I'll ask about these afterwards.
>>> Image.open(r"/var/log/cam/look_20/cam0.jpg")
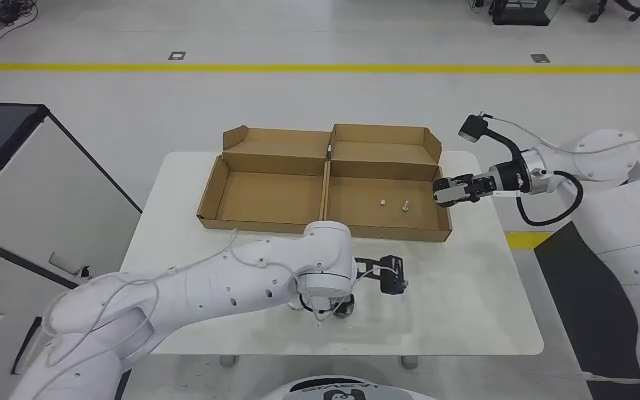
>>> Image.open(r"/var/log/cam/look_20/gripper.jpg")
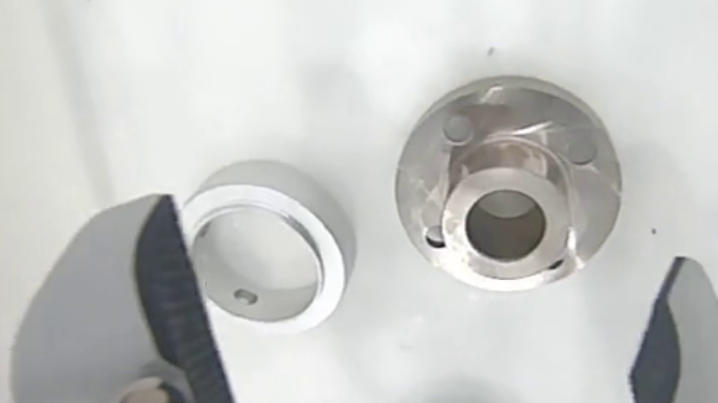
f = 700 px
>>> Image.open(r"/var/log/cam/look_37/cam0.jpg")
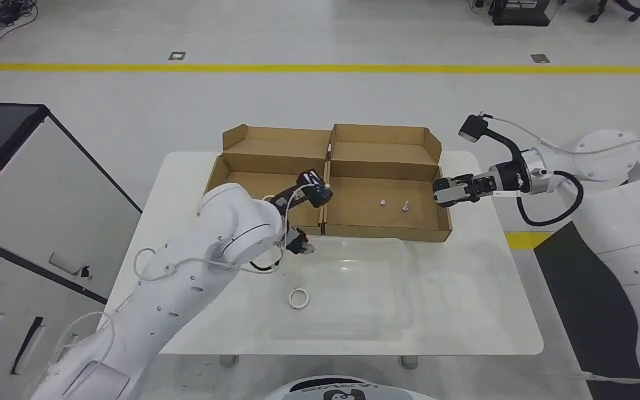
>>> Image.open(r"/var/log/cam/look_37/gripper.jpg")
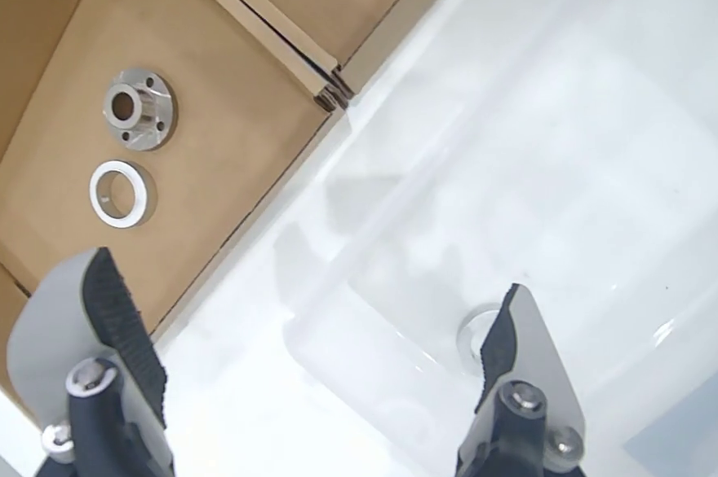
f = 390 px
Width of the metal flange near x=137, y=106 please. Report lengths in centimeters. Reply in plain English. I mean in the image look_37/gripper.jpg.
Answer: To grasp the metal flange near x=137, y=106, the gripper must open about 4.8 centimetres.
